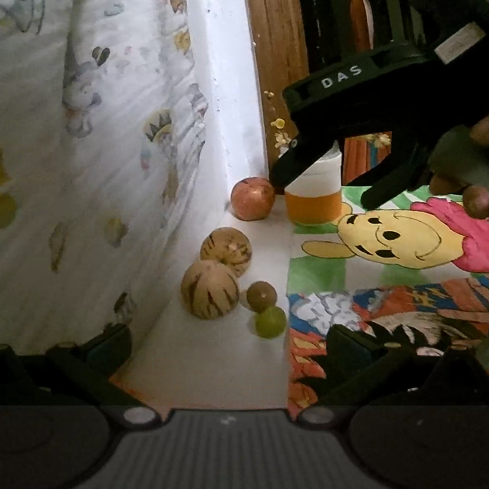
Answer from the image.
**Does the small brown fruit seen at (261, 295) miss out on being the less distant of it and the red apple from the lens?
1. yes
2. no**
2. no

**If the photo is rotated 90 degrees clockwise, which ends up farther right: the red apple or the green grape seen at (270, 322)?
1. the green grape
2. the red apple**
2. the red apple

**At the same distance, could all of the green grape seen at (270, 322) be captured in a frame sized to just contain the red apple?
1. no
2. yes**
2. yes

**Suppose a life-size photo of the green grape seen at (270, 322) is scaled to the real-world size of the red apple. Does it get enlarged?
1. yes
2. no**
1. yes

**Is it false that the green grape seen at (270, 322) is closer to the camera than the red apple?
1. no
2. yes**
1. no

